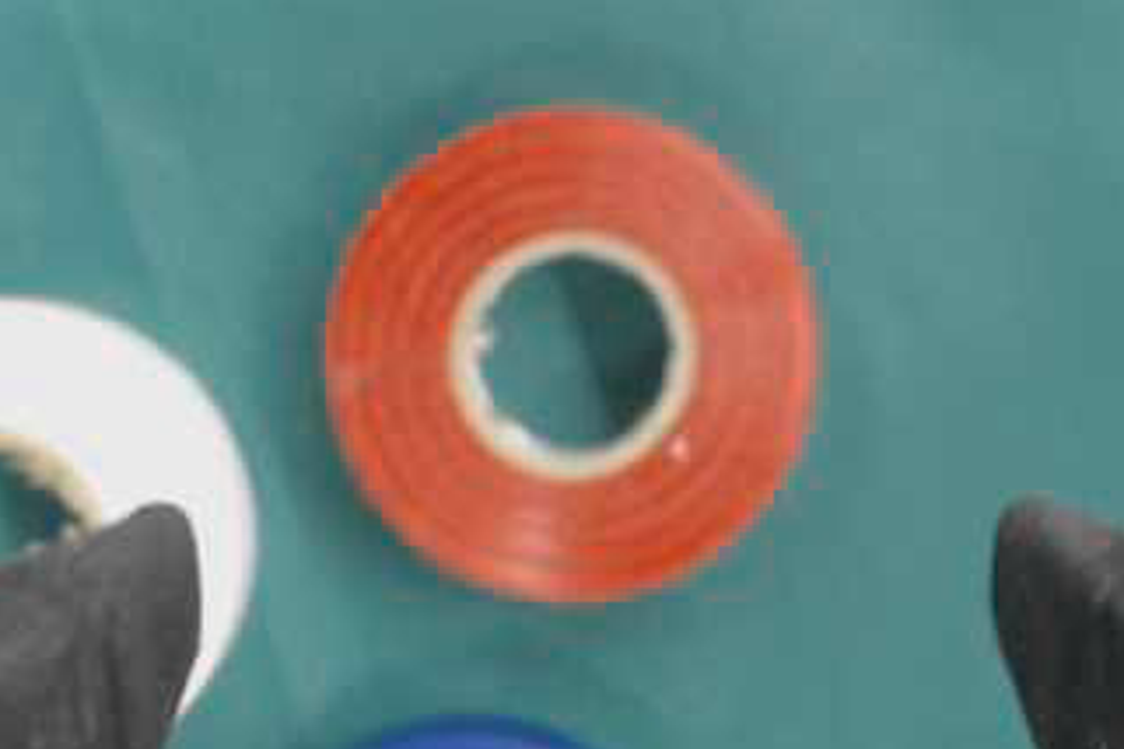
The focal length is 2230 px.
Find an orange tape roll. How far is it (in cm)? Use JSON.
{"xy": [523, 516], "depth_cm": 34.1}
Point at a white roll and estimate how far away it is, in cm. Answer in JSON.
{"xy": [40, 386], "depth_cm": 33.9}
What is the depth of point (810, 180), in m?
0.36
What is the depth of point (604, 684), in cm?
36.2
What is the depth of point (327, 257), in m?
0.36
